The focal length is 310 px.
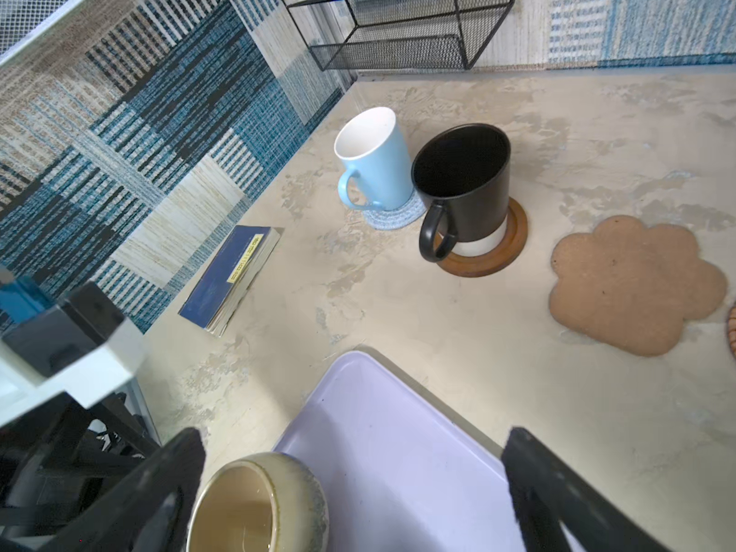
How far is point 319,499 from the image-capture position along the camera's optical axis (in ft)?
0.851

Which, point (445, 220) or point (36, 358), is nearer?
point (36, 358)

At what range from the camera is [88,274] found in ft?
1.747

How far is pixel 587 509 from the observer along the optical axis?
67 mm

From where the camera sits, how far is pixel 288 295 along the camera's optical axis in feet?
1.485

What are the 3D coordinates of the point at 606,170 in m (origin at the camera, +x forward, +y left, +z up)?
(0.347, -0.258, 0.107)

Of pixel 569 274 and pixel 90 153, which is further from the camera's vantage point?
pixel 90 153

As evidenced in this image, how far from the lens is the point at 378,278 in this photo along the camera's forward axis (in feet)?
1.315

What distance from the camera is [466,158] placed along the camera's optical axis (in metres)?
0.327

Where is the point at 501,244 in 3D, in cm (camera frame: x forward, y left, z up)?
(34.4, -14.4, 3.2)

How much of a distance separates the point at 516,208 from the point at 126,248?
2.133ft

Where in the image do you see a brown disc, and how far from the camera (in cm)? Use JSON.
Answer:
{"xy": [509, 239], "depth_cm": 34.3}

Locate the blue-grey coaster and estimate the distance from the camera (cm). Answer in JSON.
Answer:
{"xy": [395, 218], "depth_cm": 43.1}

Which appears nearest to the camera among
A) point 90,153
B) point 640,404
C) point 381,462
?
point 640,404

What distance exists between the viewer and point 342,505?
0.287 meters

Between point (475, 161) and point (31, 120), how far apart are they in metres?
0.610

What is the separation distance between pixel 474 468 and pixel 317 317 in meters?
0.235

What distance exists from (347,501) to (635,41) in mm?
605

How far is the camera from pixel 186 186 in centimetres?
59.2
